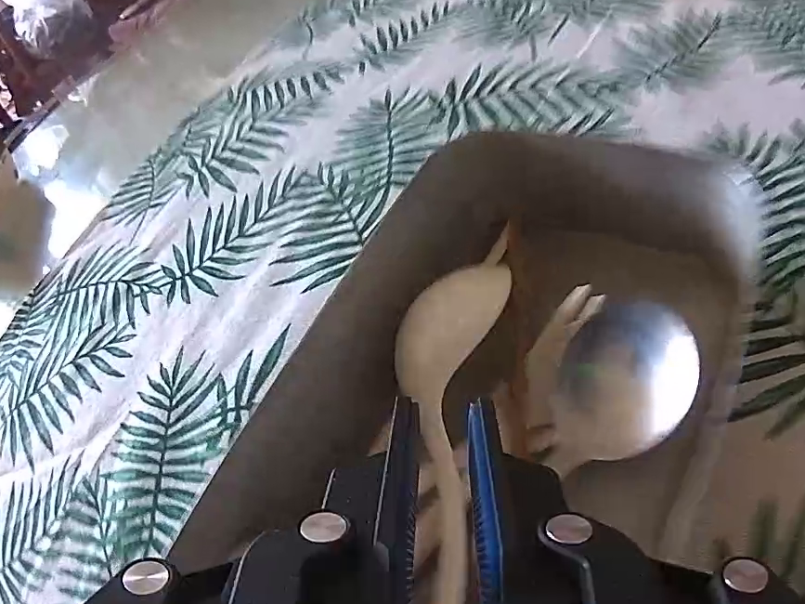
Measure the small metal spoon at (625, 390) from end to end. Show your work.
Real size ≈ 4.8 cm
Endpoints: (609, 460), (646, 301)
Size in the image = √((646 − 609)² + (460 − 301)²) = 163 px
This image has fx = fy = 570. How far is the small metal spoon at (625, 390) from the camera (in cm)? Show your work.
Depth = focal length × real size / size in the image = 570 × 4.8 / 163 = 16.8 cm
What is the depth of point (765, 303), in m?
0.190
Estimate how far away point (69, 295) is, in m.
0.328
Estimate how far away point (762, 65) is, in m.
0.276
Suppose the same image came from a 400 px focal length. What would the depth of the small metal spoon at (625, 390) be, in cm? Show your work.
Depth = focal length × real size / size in the image = 400 × 4.8 / 163 = 11.8 cm
